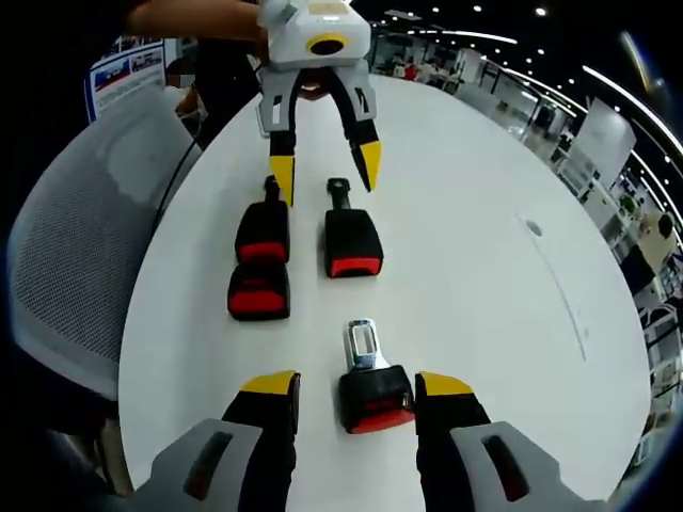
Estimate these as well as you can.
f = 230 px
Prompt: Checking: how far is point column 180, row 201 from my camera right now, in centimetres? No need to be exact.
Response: Roughly 26cm.

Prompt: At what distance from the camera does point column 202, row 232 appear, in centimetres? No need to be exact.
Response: Roughly 23cm.

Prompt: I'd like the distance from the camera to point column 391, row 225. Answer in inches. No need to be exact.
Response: Roughly 10in.

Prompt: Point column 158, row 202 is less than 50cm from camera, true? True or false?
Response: True.

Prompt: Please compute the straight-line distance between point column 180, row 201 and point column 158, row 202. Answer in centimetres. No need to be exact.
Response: Roughly 7cm.

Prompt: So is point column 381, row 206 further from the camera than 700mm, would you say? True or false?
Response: False.

